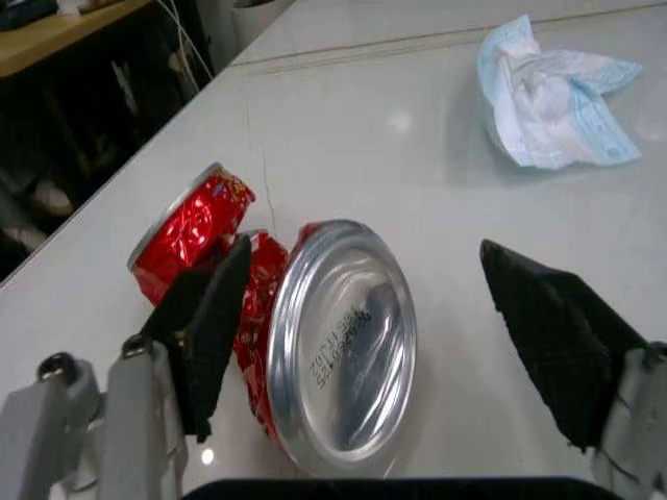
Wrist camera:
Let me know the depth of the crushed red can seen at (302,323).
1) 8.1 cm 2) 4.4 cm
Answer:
1) 8.1 cm
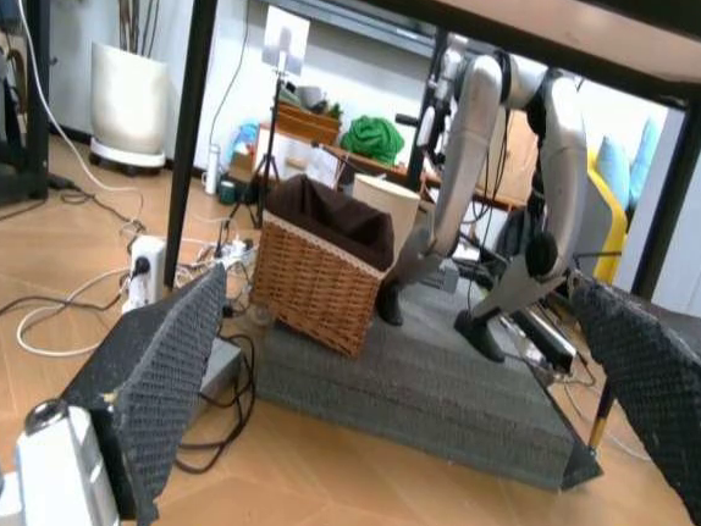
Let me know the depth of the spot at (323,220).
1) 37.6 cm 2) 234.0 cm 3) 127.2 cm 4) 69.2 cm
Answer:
3) 127.2 cm
